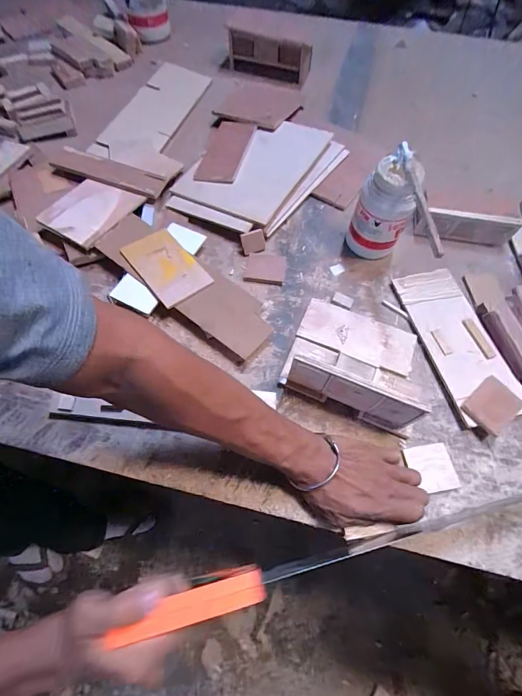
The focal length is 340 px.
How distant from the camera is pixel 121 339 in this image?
0.740 feet

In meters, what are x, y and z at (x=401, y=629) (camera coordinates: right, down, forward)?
(0.389, 0.783, 0.936)

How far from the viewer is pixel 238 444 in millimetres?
302

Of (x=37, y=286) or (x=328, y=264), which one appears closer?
(x=37, y=286)

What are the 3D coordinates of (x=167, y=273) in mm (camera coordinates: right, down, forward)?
(-135, -108, 484)

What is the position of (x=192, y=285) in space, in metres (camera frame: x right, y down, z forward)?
(-0.098, -0.090, 0.478)

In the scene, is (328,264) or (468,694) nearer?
(328,264)

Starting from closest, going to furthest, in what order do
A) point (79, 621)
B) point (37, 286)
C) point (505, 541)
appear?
point (37, 286) < point (79, 621) < point (505, 541)

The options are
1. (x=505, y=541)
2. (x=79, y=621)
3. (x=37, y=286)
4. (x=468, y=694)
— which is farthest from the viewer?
(x=468, y=694)

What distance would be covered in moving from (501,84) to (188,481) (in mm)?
1112

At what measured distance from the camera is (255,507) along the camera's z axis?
1.255 feet

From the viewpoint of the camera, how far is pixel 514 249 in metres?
0.55

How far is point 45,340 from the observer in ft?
0.60

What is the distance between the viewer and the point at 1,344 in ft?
0.55

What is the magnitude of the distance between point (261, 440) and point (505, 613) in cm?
111.6

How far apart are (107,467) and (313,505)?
24.0 cm

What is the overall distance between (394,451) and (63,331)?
0.36 metres

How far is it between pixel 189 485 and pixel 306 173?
530 mm

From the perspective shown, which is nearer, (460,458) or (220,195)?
(460,458)

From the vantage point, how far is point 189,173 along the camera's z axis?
23.52 inches

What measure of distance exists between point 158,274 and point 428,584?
1.11m

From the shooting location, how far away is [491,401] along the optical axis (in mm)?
425

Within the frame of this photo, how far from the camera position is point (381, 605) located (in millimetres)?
959
